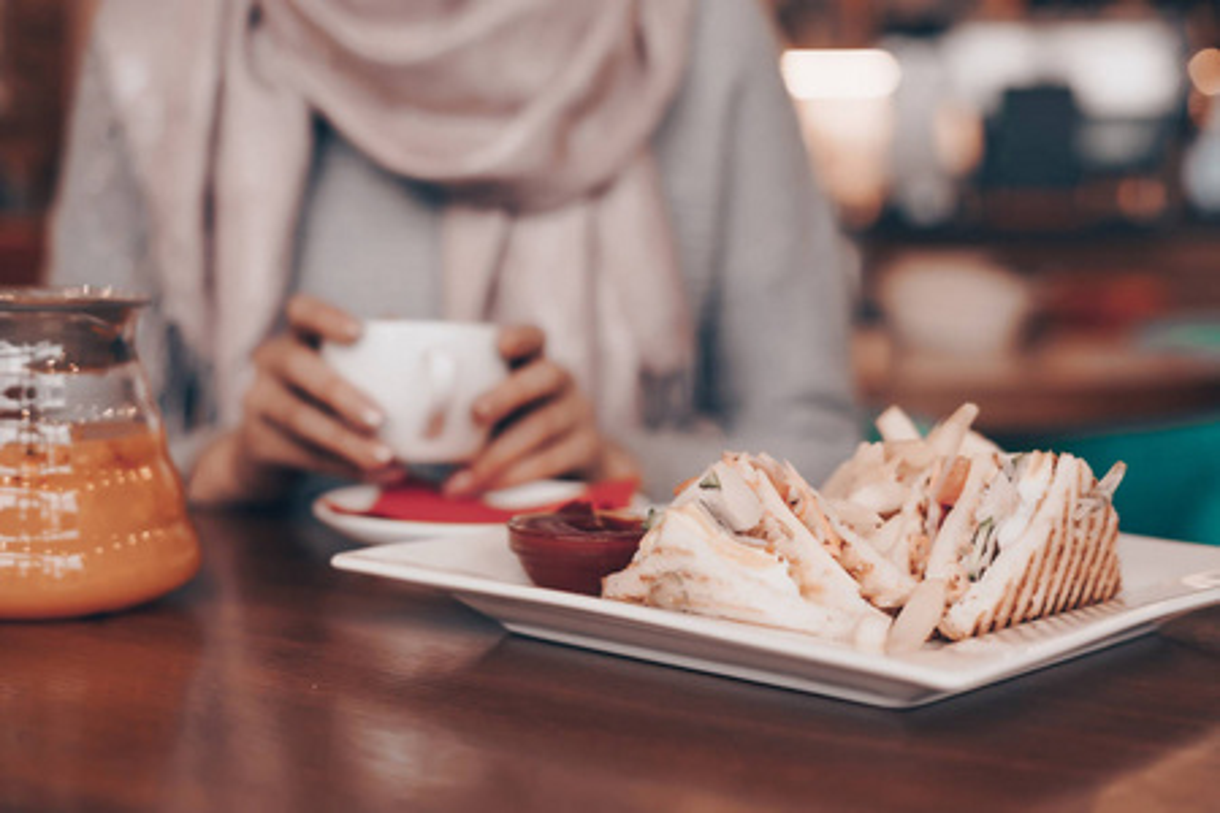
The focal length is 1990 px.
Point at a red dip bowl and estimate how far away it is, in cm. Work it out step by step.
Position in the image: (576, 546)
Edges: (513, 551), (641, 537)
Size in pixels = √((641 - 513)² + (551 - 537)²) = 129 px
Real size ≈ 5.5 cm
Depth = focal length × real size / size in pixels = 1990 × 5.5 / 129 = 84.8 cm
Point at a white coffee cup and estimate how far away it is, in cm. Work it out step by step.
Position in the image: (424, 383)
Edges: (326, 345), (486, 429)
Size in pixels = √((486 - 326)² + (429 - 345)²) = 181 px
Real size ≈ 9.8 cm
Depth = focal length × real size / size in pixels = 1990 × 9.8 / 181 = 107.7 cm
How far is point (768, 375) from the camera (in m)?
1.558
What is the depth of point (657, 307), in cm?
153.9
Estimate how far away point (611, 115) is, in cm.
155.9
